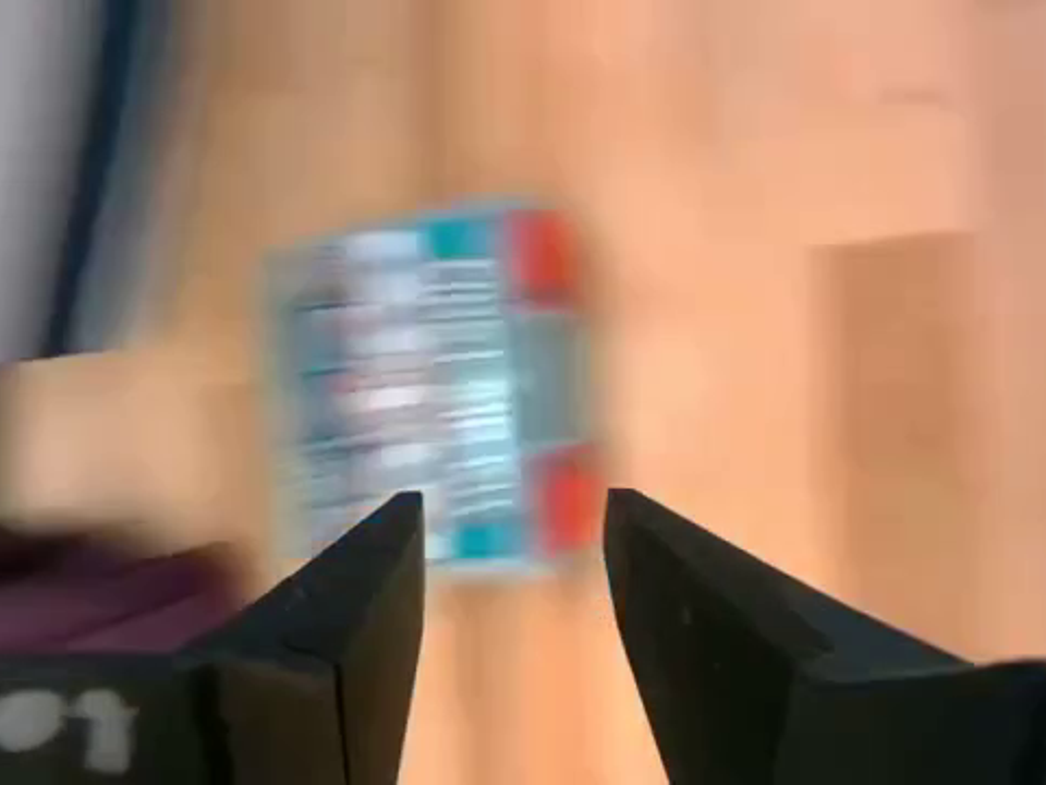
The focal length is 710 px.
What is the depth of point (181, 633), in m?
0.336
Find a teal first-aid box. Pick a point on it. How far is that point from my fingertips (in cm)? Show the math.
Where the fingertips would meet: at (522, 522), depth ≈ 11.0 cm
Teal first-aid box: at (430, 378), depth ≈ 28.6 cm
Forward = object depth − fingertip depth = 28.6 − 11.0 = 17.6 cm
Right of the fingertips ≈ -2.1 cm
Down from the fingertips ≈ -2.8 cm
Distance = √(forward² + right² + down²) = √(17.6² + (-2.1)² + (-2.8)²) = 17.9 cm
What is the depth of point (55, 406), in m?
0.452
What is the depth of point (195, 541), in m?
0.401
